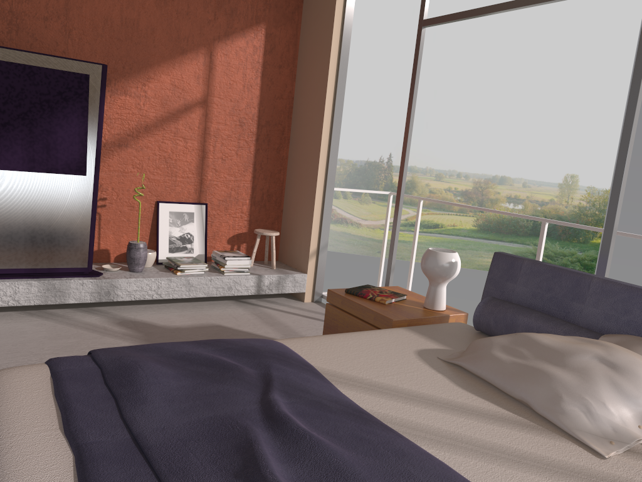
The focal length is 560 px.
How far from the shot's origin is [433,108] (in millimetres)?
21092

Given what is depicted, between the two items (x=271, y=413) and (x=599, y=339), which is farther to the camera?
(x=599, y=339)

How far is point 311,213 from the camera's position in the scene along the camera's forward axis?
16.7 ft

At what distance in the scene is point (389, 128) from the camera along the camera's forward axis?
21398 millimetres

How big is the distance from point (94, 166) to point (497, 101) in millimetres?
19156

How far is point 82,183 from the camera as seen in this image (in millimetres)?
4106

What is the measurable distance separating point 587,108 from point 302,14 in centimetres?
1833

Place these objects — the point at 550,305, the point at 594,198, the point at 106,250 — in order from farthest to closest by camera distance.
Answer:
the point at 594,198 > the point at 106,250 > the point at 550,305

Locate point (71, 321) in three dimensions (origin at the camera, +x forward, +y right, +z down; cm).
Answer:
(399, -179, 58)

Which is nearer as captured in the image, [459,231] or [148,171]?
[148,171]

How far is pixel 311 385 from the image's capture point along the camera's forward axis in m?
1.88

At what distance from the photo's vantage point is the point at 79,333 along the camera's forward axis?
12.4 ft

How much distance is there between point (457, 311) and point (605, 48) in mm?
20713

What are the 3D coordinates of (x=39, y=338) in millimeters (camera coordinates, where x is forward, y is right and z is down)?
(3604, -1827, 632)

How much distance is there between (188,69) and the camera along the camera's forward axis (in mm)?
4804

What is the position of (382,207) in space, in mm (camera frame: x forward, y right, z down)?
(21845, 2402, -1318)

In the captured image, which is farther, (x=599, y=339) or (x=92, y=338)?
(x=92, y=338)

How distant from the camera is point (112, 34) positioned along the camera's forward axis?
4.44 meters

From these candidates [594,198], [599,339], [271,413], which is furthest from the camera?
[594,198]

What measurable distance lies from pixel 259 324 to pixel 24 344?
1.65m

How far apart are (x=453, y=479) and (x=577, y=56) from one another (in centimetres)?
2210

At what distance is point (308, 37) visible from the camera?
518cm

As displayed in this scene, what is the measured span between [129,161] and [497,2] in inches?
761
